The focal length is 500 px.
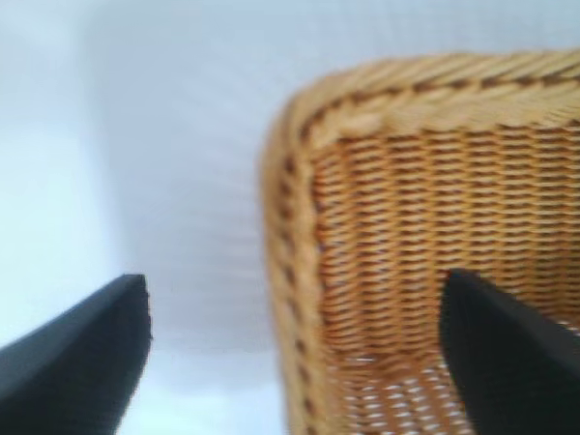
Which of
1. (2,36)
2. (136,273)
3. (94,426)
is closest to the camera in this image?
(94,426)

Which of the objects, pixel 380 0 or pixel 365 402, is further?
pixel 365 402

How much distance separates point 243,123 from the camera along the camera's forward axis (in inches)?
8.96

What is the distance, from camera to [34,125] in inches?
8.17

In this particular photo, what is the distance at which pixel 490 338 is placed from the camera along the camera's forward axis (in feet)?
0.323

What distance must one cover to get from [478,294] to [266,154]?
0.144 m

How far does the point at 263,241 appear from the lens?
244mm

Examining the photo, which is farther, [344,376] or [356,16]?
[344,376]

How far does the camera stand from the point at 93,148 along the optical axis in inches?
8.48

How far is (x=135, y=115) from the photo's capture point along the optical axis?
0.708 ft

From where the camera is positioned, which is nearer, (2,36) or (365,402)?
(2,36)

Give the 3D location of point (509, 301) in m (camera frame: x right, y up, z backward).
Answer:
(0.045, -0.017, -0.102)

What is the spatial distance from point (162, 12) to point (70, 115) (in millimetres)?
58

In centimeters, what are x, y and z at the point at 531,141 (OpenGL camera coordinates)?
(12.0, 3.8, -24.6)

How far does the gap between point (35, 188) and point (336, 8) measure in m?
0.152

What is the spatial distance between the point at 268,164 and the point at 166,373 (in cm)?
11.5

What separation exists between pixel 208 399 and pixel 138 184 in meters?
0.118

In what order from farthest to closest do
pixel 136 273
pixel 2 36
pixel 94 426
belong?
pixel 136 273, pixel 2 36, pixel 94 426

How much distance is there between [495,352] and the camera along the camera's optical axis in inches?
3.82

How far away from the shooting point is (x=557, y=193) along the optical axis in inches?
10.23

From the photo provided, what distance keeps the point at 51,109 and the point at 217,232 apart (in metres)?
0.087

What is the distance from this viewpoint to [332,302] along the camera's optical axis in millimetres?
258

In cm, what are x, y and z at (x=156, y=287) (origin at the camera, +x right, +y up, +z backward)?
(-6.3, -3.3, -23.8)
